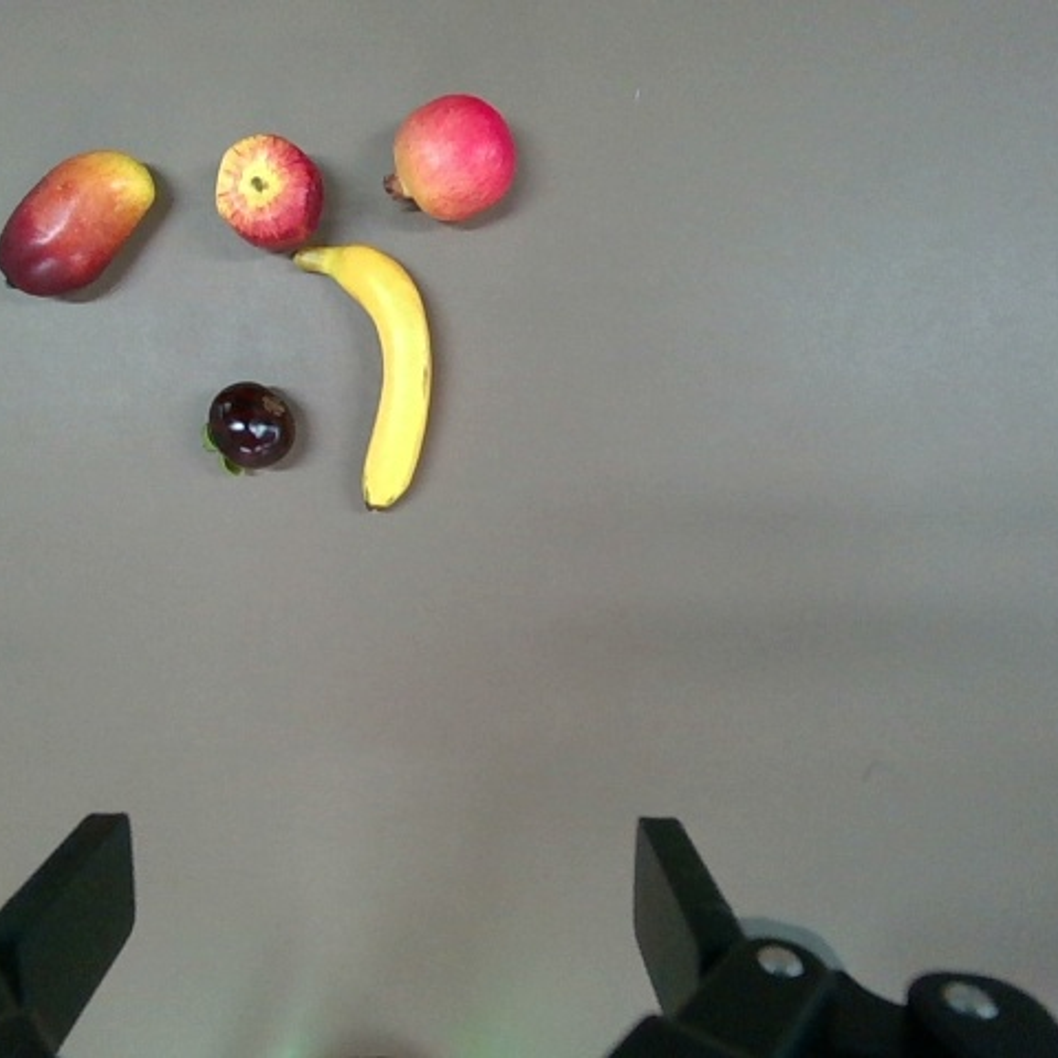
Measured across, the apple at 270,181 comes to 6.7 cm.
In camera coordinates, the apple at 270,181 has a depth of 54.4 cm.
